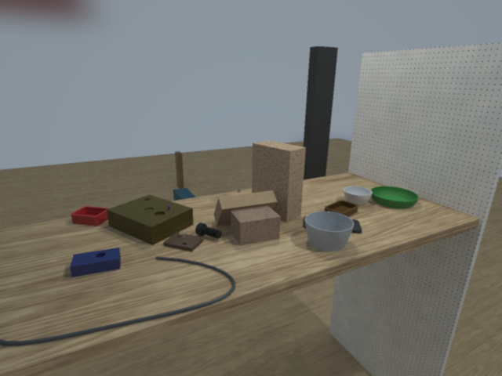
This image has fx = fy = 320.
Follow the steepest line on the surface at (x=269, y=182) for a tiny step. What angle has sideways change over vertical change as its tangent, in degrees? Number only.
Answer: 0
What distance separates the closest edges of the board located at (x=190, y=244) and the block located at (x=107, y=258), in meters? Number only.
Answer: 0.092
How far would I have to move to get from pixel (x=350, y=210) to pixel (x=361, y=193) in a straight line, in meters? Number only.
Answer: 0.152
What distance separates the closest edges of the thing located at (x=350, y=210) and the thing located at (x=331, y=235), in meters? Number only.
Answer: 0.094
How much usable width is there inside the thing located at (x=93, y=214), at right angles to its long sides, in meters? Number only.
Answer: 0.050
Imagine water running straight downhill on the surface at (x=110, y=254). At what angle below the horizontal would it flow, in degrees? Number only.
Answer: 0
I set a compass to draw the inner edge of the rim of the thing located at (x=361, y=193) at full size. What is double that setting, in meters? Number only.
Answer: 0.081
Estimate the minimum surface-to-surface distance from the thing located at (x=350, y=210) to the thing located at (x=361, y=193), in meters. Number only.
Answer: 0.017
